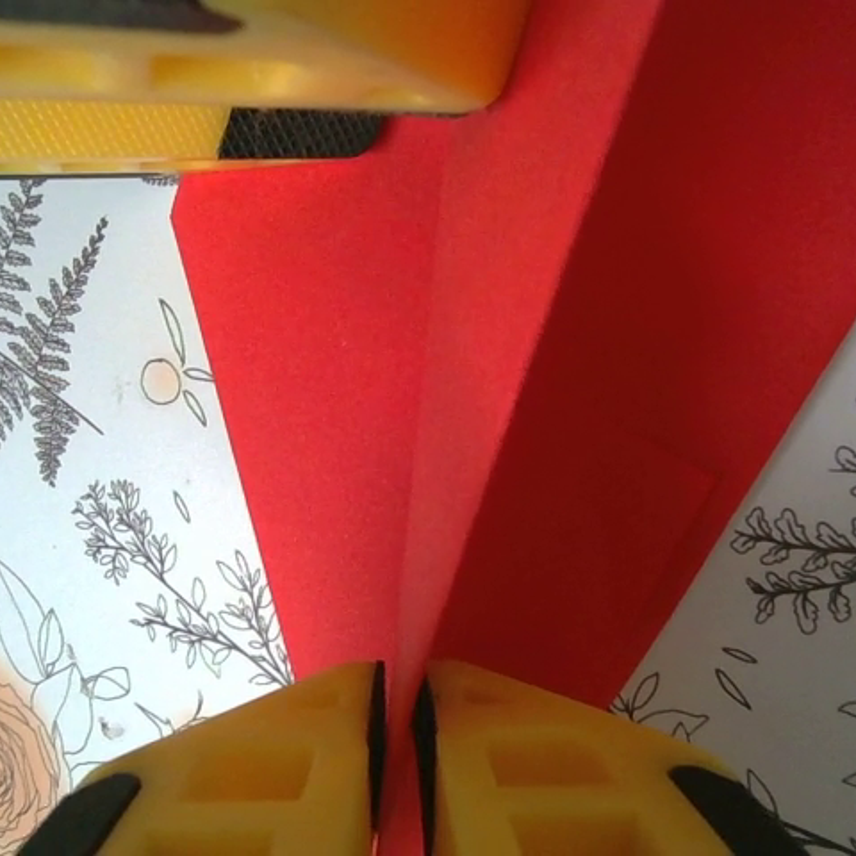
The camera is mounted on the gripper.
With respect to the gripper tips, the lateral displacement of the sheet near (566, 357) is 20mm right.
To face the sheet near (566, 357) head-on, the arm should shift in its camera frame up.
The sheet near (566, 357) is at a depth of 86mm.
